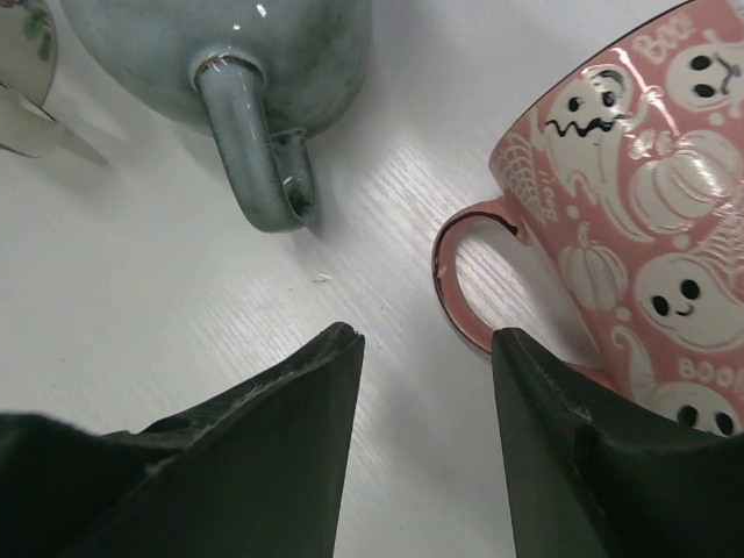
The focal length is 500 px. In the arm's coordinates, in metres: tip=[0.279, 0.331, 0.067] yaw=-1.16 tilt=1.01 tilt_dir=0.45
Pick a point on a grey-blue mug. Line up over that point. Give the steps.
Grey-blue mug: at (258, 59)
Spot straight below the gripper: (434, 340)
Error right in the picture ≈ -0.048 m
Error up in the picture ≈ 0.079 m
Picture right, in the arm's axes = (cos(yaw), sin(yaw)) = (cos(-1.16), sin(-1.16)) = (0.399, -0.917)
Picture up, in the arm's axes = (-sin(yaw), cos(yaw)) = (0.917, 0.399)
Move = error right × picture right + error up × picture up = -0.048 × (0.399, -0.917) + 0.079 × (0.917, 0.399) = (0.053, 0.076) m
Goal = tip + move = (0.279, 0.331) + (0.053, 0.076) = (0.332, 0.407) m
Distance to move = √(0.053² + 0.076²) = 0.093 m
Lined up to begin with (within 0.02 m)? 0.093 ≥ 0.02, so no
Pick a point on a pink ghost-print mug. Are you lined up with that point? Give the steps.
Pink ghost-print mug: at (701, 233)
Spot straight below the gripper: (434, 340)
Error right in the picture ≈ 0.068 m
Error up in the picture ≈ 0.024 m
Picture right, in the arm's axes = (cos(yaw), sin(yaw)) = (cos(-1.16), sin(-1.16)) = (0.399, -0.917)
Picture up, in the arm's axes = (-sin(yaw), cos(yaw)) = (0.917, 0.399)
Move = error right × picture right + error up × picture up = 0.068 × (0.399, -0.917) + 0.024 × (0.917, 0.399) = (0.049, -0.053) m
Goal = tip + move = (0.279, 0.331) + (0.049, -0.053) = (0.328, 0.278) m
Distance to move = √(0.049² + (-0.053)²) = 0.072 m
Lined up (within 0.02 m)? 0.072 ≥ 0.02, so no
